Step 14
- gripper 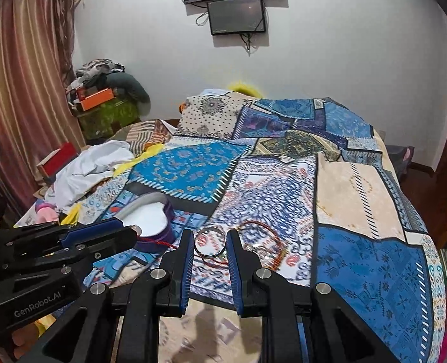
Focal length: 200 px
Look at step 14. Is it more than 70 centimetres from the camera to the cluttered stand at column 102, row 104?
Yes
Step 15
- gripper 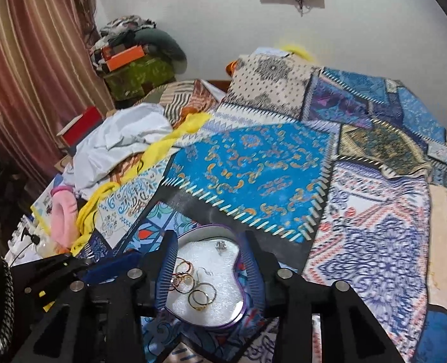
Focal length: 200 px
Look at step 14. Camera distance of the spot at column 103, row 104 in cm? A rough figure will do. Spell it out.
One hundred thirty centimetres
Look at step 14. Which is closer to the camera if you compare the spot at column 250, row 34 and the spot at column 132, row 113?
The spot at column 250, row 34
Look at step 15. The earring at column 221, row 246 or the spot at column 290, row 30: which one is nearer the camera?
The earring at column 221, row 246
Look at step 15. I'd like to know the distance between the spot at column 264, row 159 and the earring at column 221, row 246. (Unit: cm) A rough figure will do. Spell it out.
Fifteen centimetres
